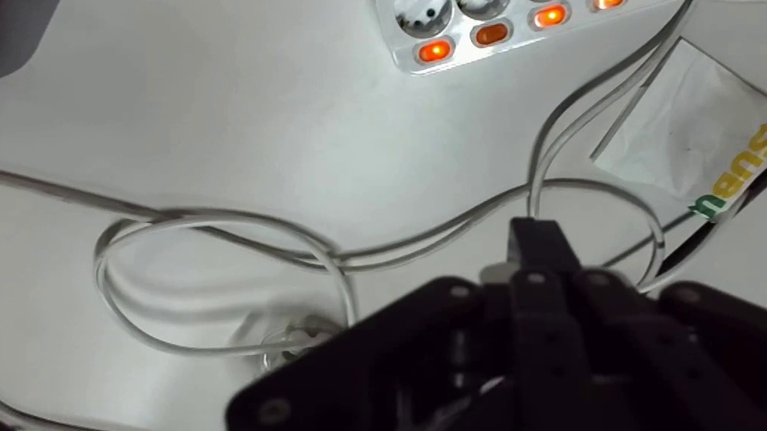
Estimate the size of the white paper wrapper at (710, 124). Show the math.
Physical span ≈ 11.6 cm
Endpoints: (665, 191), (741, 79)
Span in pixels = √((741 - 665)² + (191 - 79)²) = 135 px
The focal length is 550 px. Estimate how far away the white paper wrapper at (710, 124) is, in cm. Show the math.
Depth = focal length · physical span / span in pixels = 550 · 11.6 / 135 = 47.3 cm
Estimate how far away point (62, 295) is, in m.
0.491
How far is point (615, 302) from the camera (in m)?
0.118
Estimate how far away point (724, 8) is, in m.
0.445
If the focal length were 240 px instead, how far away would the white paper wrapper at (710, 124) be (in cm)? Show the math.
Depth = focal length · physical span / span in pixels = 240 · 11.6 / 135 = 20.6 cm
